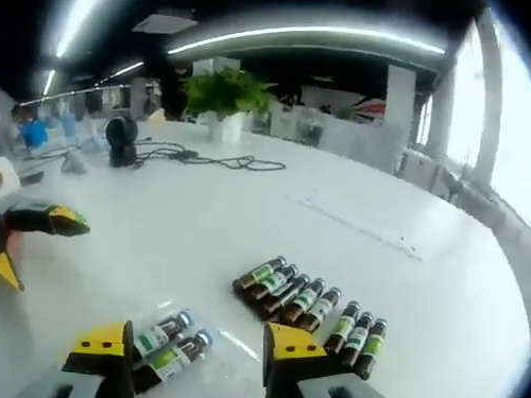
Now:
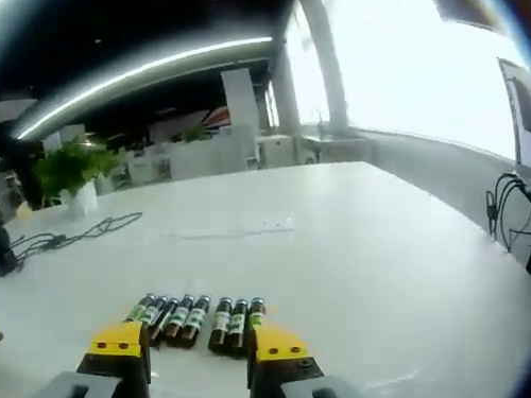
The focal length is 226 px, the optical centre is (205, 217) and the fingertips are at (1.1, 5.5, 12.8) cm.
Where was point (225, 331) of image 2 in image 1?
[344, 341]
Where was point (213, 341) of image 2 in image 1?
[330, 345]
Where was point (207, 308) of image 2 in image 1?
[335, 304]
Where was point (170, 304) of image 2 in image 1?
[300, 280]
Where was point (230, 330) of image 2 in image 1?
[349, 343]
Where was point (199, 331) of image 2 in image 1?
[319, 326]
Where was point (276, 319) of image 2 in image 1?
[386, 347]
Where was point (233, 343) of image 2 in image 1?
[345, 358]
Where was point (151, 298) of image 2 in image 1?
[281, 263]
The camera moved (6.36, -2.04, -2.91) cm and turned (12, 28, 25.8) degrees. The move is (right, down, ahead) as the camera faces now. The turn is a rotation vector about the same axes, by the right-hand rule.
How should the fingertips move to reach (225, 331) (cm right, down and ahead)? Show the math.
Same point in image 1: (344, 341)
Lens distortion: too large to triangulate
Depth by eye ≈ 20.2 cm
Right of the camera ≈ 2.0 cm
Down from the camera ≈ 11.3 cm
Offset = (right, down, depth) - fingertips = (2.0, 11.3, 20.2) - (1.1, 5.5, 12.8) = (0.9, 5.8, 7.4) cm
Between the fingers? no
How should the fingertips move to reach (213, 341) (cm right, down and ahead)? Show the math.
Same point in image 1: (330, 345)
Lens distortion: too large to triangulate
Depth by eye ≈ 19.5 cm
Right of the camera ≈ 0.8 cm
Down from the camera ≈ 12.0 cm
Offset = (right, down, depth) - fingertips = (0.8, 12.0, 19.5) - (1.1, 5.5, 12.8) = (-0.3, 6.5, 6.7) cm
Between the fingers? no
